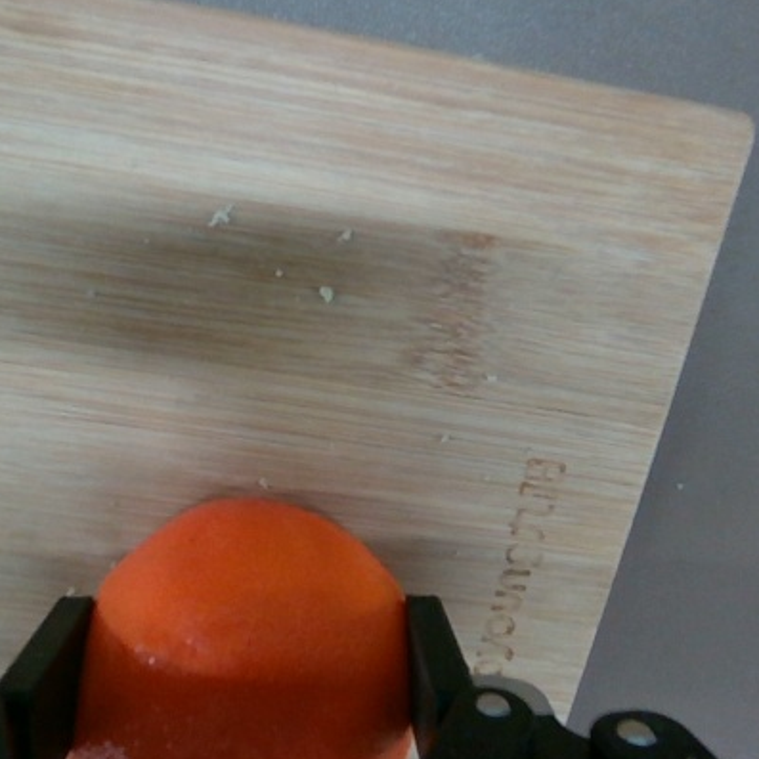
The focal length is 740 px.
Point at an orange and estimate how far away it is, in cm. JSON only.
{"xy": [243, 675], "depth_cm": 12.6}
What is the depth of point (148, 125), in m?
0.15
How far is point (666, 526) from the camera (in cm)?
19.4
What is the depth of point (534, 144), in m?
0.15
